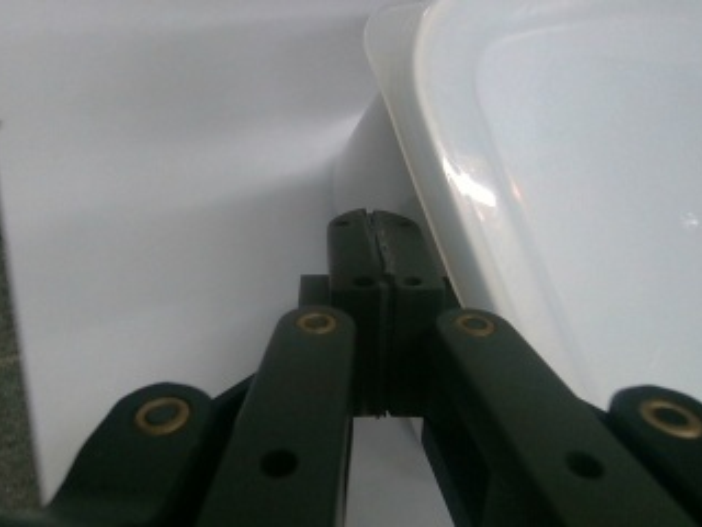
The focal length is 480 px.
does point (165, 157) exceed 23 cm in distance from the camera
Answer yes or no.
No.
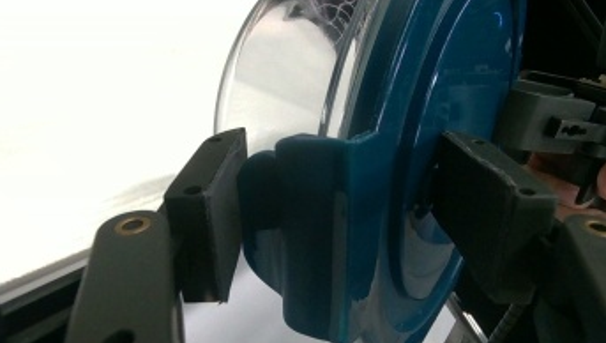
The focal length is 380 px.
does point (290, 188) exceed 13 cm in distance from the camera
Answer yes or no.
No.
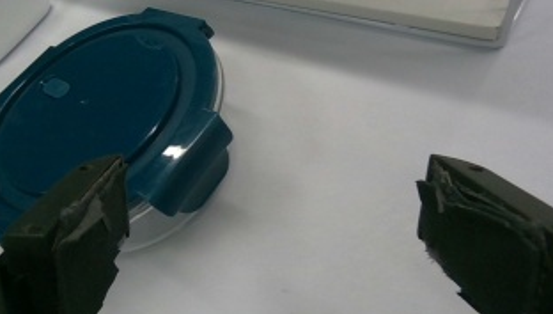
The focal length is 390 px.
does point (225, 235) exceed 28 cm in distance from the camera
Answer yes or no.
No.
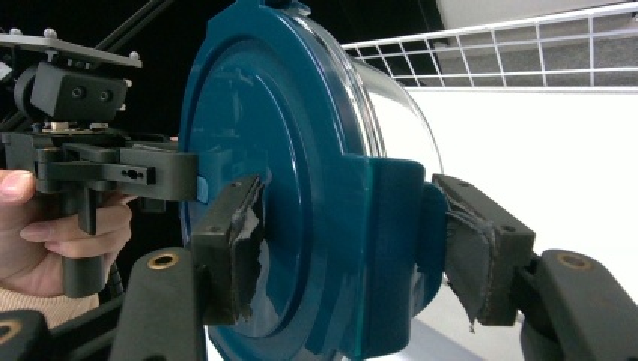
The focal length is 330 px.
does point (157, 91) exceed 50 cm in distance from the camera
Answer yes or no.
Yes.
